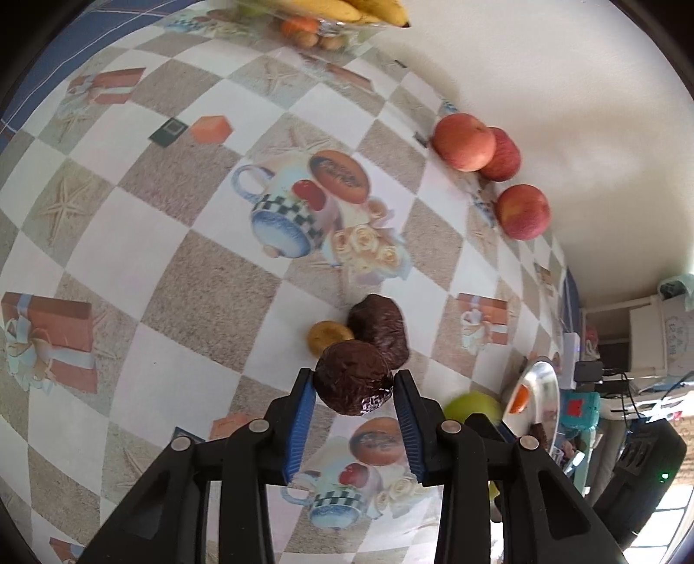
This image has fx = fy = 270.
> Please report the distance between the lens and the wrinkled brown fruit near <352, 376>. Round it. Write numbers in words.
Eleven centimetres
> The wrinkled brown fruit near <352, 376> to pixel <273, 444>, how far? Round it. Write numbers in words.
Five centimetres
> Which one is more in the foreground, pixel <570, 329> or pixel <226, 417>?
Pixel <226, 417>
> Depth of pixel <331, 223> from the viewer? Round it. Write numbers in words.
Eighteen centimetres
